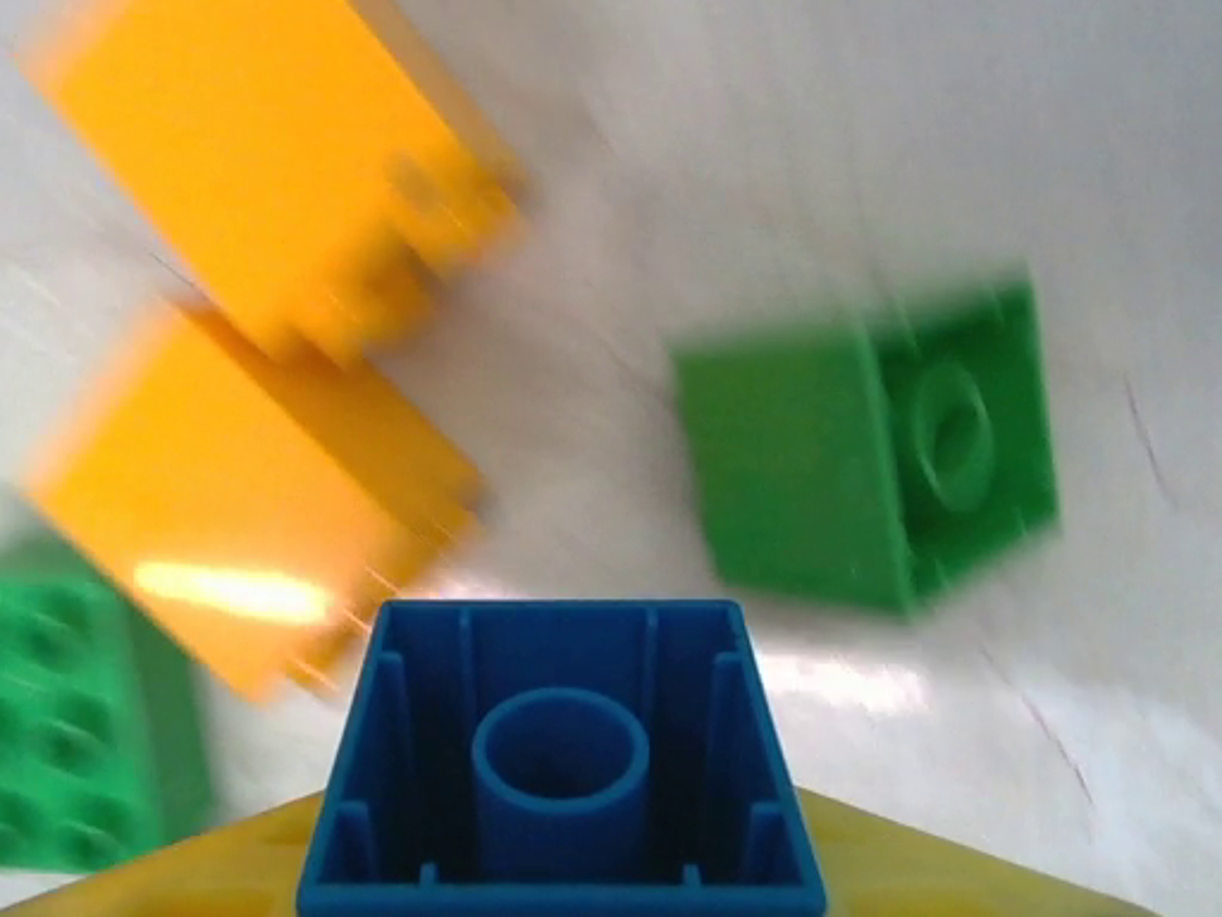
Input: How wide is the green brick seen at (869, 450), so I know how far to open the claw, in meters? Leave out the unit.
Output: 0.041
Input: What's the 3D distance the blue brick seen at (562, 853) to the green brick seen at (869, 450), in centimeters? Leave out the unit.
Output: 4.9
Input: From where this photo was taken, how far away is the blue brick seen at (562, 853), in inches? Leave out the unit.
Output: 2.8
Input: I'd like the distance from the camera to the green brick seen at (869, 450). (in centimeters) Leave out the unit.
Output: 9.3
